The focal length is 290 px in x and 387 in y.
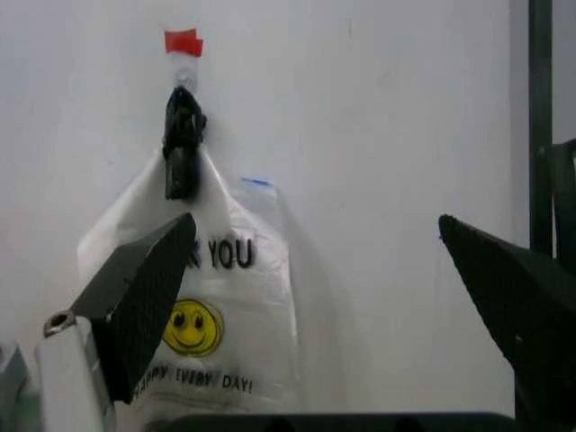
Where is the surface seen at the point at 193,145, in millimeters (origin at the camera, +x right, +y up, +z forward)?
(-132, 80, 428)

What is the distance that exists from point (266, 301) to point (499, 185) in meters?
0.376

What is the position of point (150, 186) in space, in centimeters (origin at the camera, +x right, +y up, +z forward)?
(-19.4, 3.4, 42.6)

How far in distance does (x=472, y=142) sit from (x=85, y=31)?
61.6 cm

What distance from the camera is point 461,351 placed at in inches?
17.64

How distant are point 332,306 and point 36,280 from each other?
47.7 cm

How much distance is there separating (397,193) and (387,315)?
14.1cm

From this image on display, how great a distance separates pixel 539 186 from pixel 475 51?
18.4 cm

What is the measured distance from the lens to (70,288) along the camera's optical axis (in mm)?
469

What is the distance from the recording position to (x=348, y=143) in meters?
0.448

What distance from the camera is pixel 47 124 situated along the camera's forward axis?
0.465m

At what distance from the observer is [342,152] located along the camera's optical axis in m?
0.449

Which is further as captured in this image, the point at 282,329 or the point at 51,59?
the point at 51,59

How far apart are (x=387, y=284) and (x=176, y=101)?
1.237 ft

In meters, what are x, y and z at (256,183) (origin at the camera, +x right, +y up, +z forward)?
(-0.042, 0.041, 0.454)

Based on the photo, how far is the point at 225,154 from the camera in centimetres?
45.6

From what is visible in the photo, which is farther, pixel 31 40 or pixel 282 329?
pixel 31 40

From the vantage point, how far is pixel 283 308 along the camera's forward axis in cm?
37.5

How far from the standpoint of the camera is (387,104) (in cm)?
44.4

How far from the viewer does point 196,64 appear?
45.5cm
